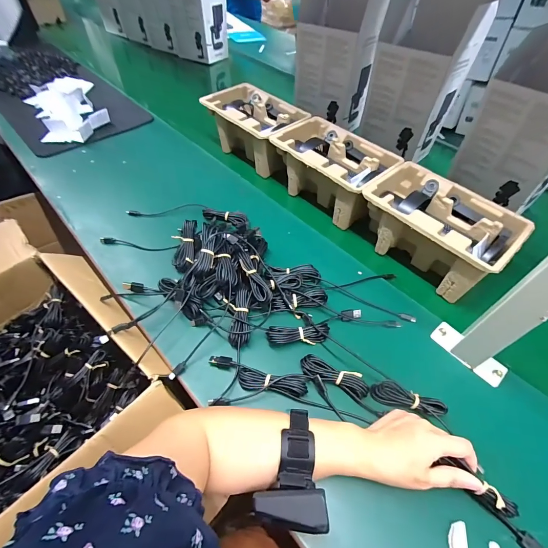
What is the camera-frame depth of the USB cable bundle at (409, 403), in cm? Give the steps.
Edges: (371, 386), (444, 415)
Actual size across the view ≈ 10.2 cm
Size in pixels = √((444 - 371)² + (415 - 386)²) = 79 px
Focal length ≈ 310 px
Distance = focal length · actual size / size in pixels = 310 · 10.2 / 79 = 40.0 cm
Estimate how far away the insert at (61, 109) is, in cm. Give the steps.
Edges: (23, 101), (110, 120)
Actual size across the view ≈ 24.4 cm
Size in pixels = √((110 - 23)² + (120 - 101)²) = 89 px
Distance = focal length · actual size / size in pixels = 310 · 24.4 / 89 = 85.0 cm
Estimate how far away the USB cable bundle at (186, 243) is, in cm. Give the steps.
Edges: (185, 220), (185, 272)
Actual size across the view ≈ 8.9 cm
Size in pixels = 272 - 220 = 52 px
Distance = focal length · actual size / size in pixels = 310 · 8.9 / 52 = 53.1 cm
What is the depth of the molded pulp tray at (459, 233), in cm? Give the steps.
Edges: (362, 190), (509, 263)
Actual size across the view ≈ 28.3 cm
Size in pixels = √((509 - 362)² + (263 - 190)²) = 164 px
Distance = focal length · actual size / size in pixels = 310 · 28.3 / 164 = 53.5 cm
